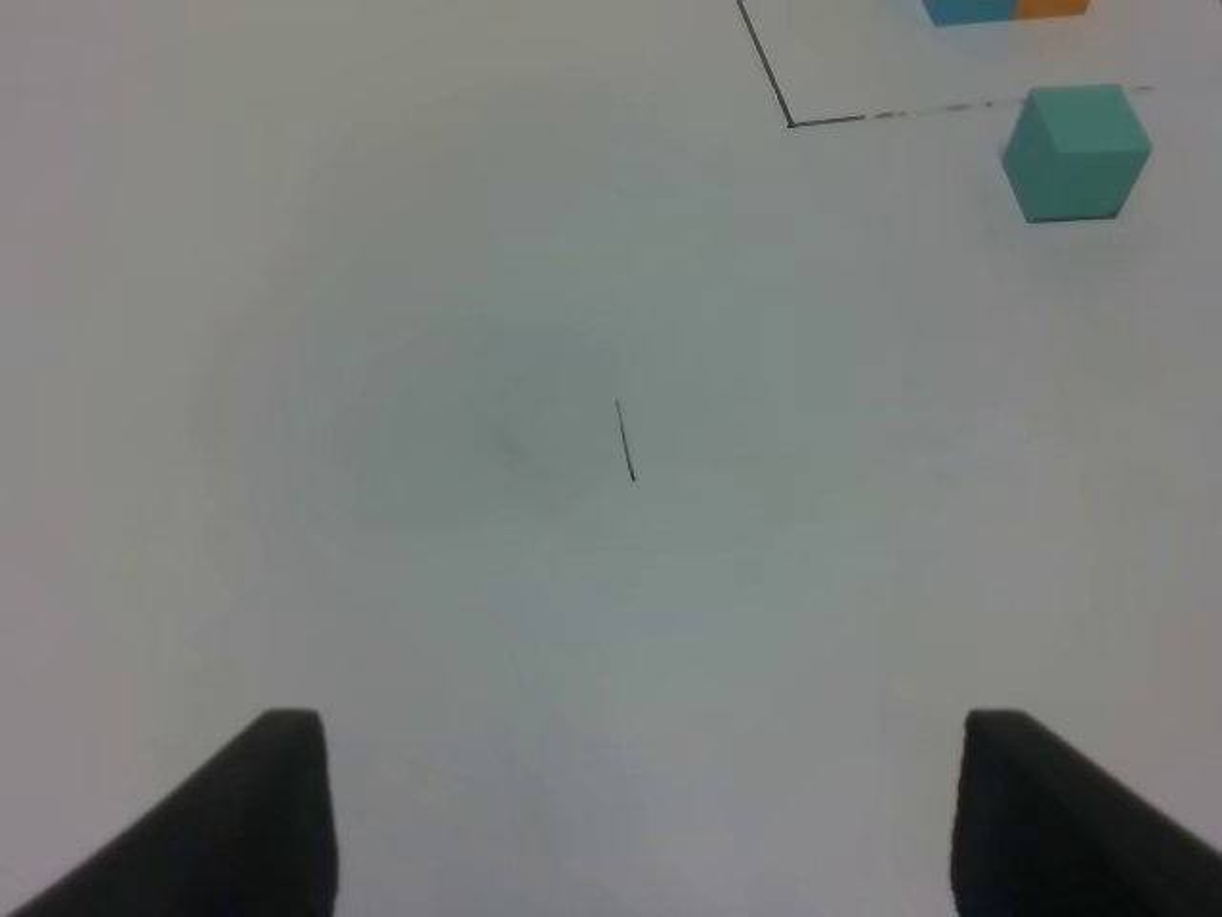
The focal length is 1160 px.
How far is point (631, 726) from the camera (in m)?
0.35
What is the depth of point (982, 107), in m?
0.50
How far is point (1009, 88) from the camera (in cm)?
51.0
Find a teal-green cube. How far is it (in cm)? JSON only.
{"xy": [1079, 148], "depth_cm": 43.8}
